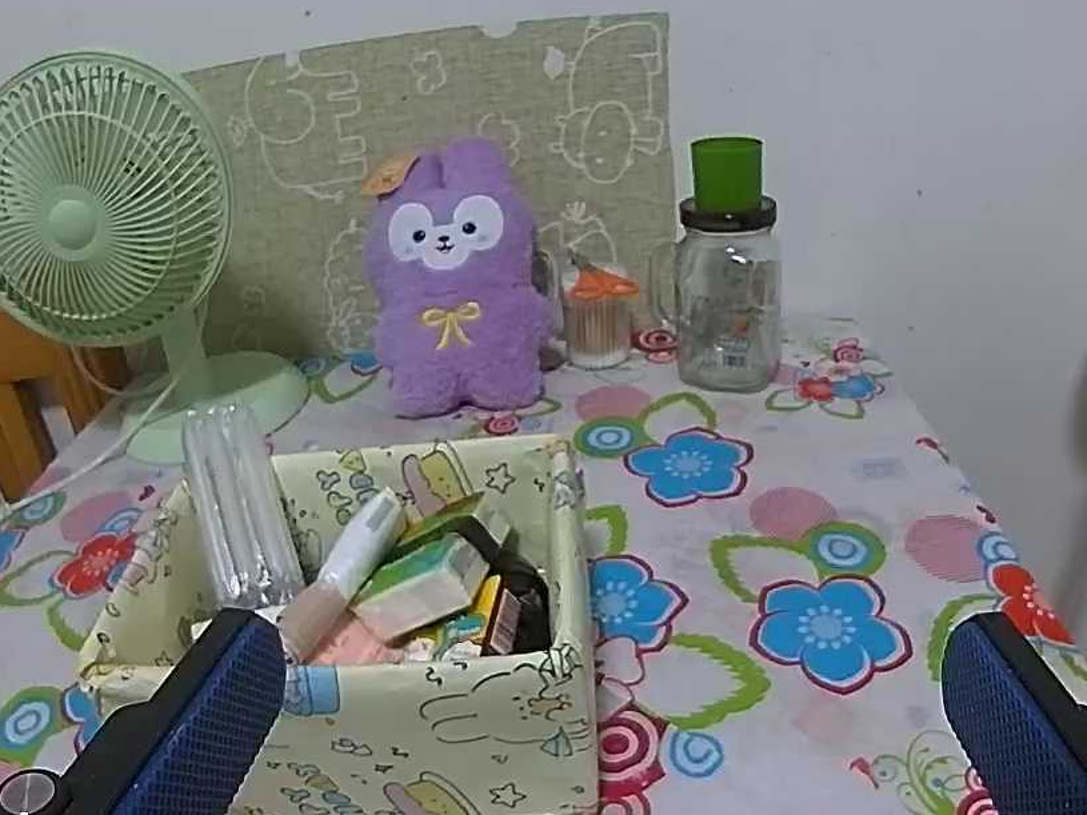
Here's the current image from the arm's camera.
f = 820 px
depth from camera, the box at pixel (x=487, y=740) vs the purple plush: closer
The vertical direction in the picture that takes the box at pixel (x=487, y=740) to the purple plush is up.
